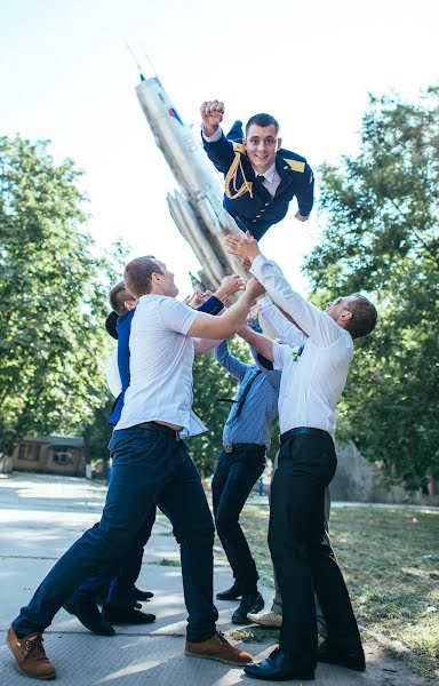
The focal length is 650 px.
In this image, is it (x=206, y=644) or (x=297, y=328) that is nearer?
(x=206, y=644)

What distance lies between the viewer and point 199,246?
2605 centimetres

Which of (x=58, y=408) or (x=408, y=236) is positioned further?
(x=58, y=408)

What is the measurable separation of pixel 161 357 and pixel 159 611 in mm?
1926

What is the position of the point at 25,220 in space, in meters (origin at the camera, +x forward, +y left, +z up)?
(22.38, 6.69, 4.24)

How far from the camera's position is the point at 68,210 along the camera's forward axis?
80.0 feet

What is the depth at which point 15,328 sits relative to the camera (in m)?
20.6

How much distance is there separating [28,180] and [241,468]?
843 inches

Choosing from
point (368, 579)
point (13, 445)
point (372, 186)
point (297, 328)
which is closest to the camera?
point (297, 328)

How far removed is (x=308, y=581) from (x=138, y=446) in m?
1.10

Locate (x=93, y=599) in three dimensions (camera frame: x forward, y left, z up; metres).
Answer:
(3.69, 0.72, -1.46)

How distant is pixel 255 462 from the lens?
4.84 metres

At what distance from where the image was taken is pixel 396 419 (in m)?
15.6

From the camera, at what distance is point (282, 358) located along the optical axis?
164 inches

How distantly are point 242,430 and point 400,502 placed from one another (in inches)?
1064

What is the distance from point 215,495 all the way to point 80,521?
5087 mm

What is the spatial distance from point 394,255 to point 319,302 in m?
3.87

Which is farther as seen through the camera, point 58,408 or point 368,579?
point 58,408

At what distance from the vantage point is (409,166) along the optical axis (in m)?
17.1

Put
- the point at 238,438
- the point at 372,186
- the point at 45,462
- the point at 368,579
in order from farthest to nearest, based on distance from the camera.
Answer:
the point at 45,462 → the point at 372,186 → the point at 368,579 → the point at 238,438

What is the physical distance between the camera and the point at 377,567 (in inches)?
283

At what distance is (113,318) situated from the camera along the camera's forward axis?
4.70 m

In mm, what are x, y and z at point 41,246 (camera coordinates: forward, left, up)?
(22547, 6187, 3362)
